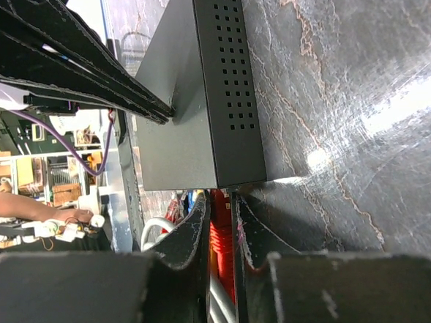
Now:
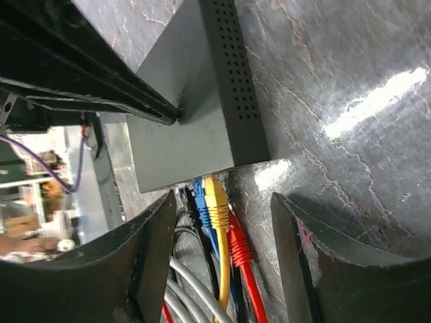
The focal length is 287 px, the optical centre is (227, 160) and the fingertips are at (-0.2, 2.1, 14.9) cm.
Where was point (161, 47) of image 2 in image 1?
[160, 36]
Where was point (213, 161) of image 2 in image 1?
[199, 173]
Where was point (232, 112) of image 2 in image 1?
[221, 120]
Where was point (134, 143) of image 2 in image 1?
[140, 136]
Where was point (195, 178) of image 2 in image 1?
[186, 189]
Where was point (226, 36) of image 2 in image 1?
[223, 26]
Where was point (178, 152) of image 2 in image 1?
[171, 157]
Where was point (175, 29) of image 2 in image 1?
[171, 14]
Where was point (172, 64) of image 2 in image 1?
[167, 58]
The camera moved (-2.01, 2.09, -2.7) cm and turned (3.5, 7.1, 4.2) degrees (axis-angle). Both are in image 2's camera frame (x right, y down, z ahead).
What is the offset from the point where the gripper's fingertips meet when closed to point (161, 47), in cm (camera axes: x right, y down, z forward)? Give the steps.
In image 1: (160, 36)
Lens distortion: small
Corrected for the turn = (160, 36) rotated by (-3.5, -7.1, -4.2) degrees = (115, 58)
Parallax in x = 115 - 161 = -46 px
Pixels from centre = 115 - 227 = -112 px
Depth = (focal length * move right - pixels from centre * move ahead) / parallax = (287 * (-2.01) - (-112) * (-2.7)) / (-46) = (-576.87 - 302.4) / (-46) = -879.27 / (-46) = 19.1 cm
Right of the camera = (x - centre x) * depth / focal length = (161 - 227) * 19.1 / 287 = -4.4 cm
Down from the camera = (y - centre y) * depth / focal length = (47 - 160) * 19.1 / 287 = -7.5 cm
From the fingertips = (right, down, depth) - fingertips = (-4.4, -7.5, 19.1) - (-0.2, 2.1, 14.9) = (-4.2, -9.6, 4.2) cm
Between the fingers? no
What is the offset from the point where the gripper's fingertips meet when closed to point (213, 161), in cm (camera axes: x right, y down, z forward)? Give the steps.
In image 1: (199, 173)
Lens distortion: small
Corrected for the turn = (199, 173) rotated by (-3.5, -7.1, -4.2) degrees = (164, 194)
Parallax in x = 164 - 213 = -49 px
Pixels from centre = 164 - 227 = -63 px
Depth = (focal length * move right - pixels from centre * move ahead) / parallax = (287 * (-2.01) - (-63) * (-2.7)) / (-49) = (-576.87 - 170.1) / (-49) = -746.97 / (-49) = 15.2 cm
Right of the camera = (x - centre x) * depth / focal length = (213 - 227) * 15.2 / 287 = -0.7 cm
Down from the camera = (y - centre y) * depth / focal length = (161 - 160) * 15.2 / 287 = 0.1 cm
From the fingertips = (right, down, depth) - fingertips = (-0.7, 0.1, 15.2) - (-0.2, 2.1, 14.9) = (-0.5, -2.0, 0.3) cm
Between the fingers? no
